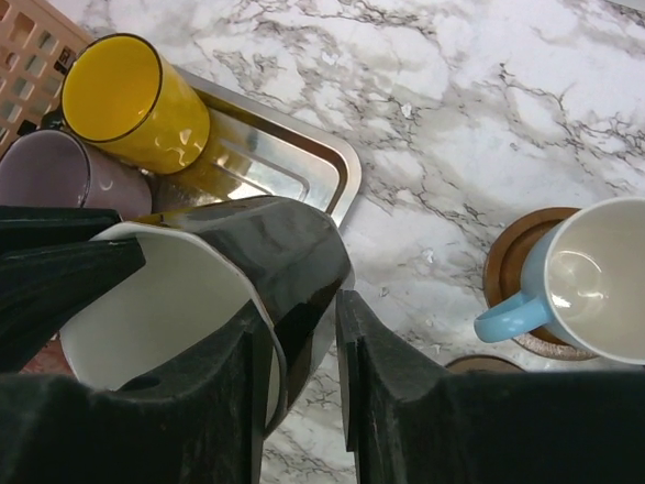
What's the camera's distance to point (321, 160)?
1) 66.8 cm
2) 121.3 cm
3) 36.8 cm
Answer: 3
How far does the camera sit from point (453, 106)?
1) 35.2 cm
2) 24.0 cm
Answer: 1
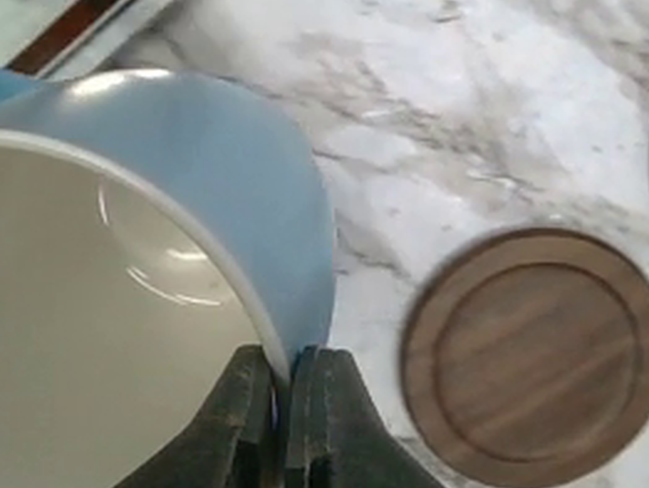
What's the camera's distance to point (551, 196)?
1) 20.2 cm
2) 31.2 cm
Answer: 2
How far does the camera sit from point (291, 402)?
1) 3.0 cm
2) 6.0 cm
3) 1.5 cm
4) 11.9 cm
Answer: 4
